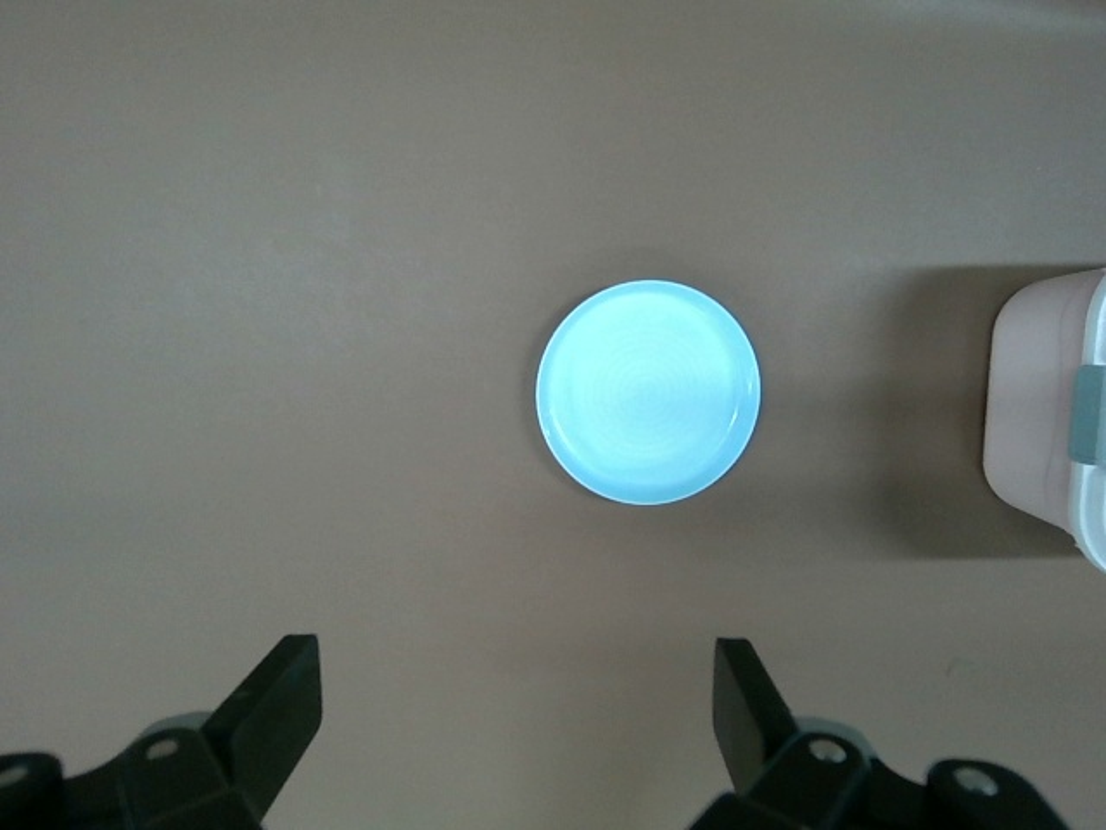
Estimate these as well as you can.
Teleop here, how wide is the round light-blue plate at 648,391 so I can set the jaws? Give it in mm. ~187 mm
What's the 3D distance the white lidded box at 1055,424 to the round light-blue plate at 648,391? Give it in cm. ~29.6 cm
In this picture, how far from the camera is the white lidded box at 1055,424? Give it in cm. ~47.7 cm
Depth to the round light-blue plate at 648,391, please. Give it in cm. ~56.9 cm
